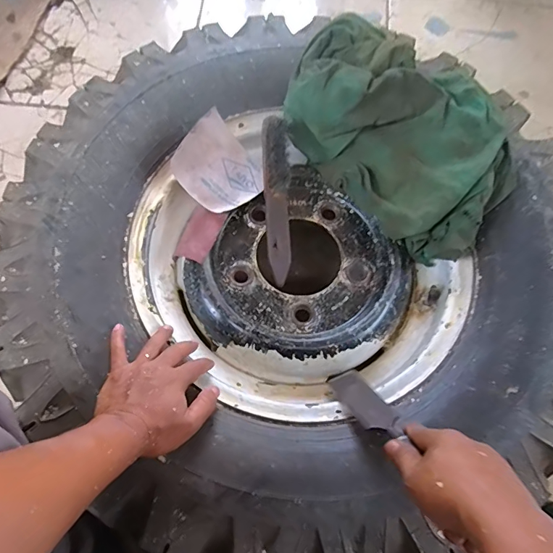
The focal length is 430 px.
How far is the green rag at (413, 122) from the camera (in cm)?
56.0
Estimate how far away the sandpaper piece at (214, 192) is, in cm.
56.1
